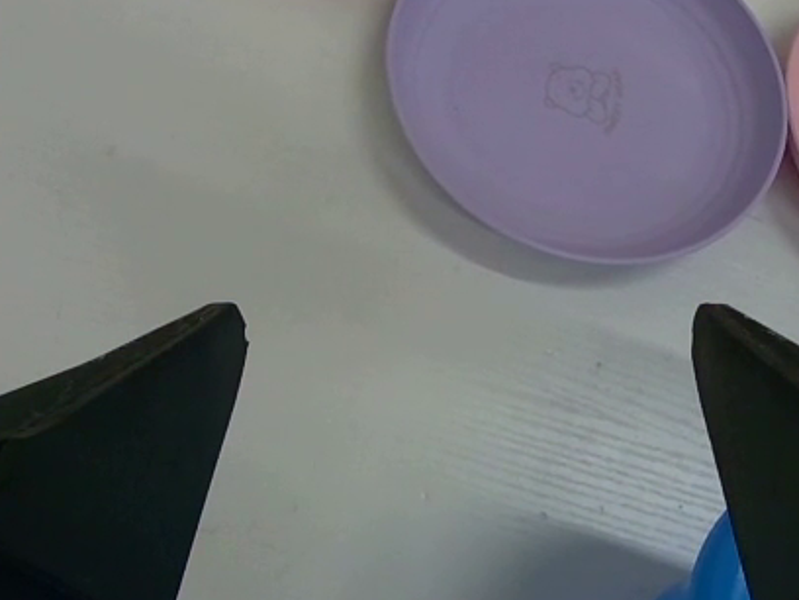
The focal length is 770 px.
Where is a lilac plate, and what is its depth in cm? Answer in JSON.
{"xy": [588, 89], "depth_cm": 38.9}
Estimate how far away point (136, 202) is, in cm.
32.7
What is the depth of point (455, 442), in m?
0.31
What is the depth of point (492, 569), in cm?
29.8
